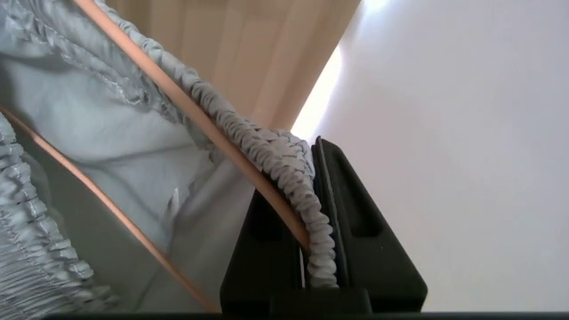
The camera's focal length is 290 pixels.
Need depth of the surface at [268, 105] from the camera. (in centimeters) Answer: ~119 cm.
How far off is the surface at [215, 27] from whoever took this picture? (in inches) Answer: ~33 in.
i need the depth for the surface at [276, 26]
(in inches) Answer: ~36 in.
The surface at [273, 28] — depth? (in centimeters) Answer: ~91 cm.
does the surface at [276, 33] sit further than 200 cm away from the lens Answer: Nope.
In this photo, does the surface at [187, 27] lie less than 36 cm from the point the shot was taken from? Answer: Nope.
